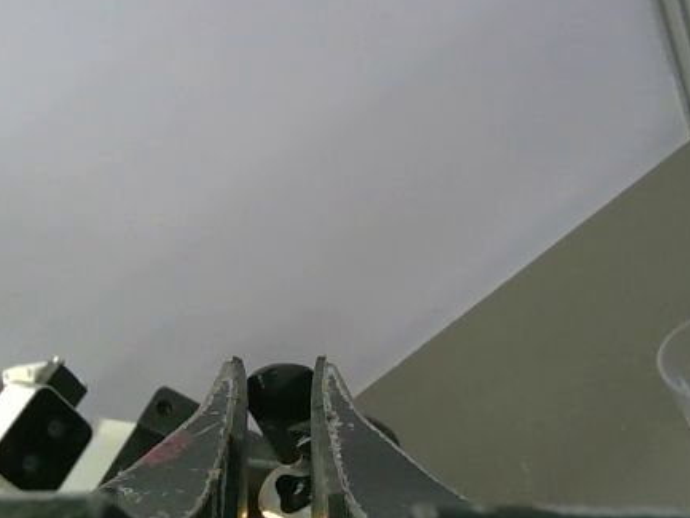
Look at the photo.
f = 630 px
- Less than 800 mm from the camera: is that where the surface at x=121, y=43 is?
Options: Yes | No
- Yes
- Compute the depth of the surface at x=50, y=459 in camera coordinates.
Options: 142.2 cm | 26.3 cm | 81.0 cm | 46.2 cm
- 26.3 cm
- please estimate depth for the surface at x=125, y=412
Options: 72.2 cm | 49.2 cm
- 72.2 cm
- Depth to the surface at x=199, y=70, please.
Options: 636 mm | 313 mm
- 636 mm
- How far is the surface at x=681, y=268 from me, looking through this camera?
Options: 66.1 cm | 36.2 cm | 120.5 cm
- 66.1 cm
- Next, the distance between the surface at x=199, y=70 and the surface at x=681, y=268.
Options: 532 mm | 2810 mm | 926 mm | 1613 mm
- 532 mm
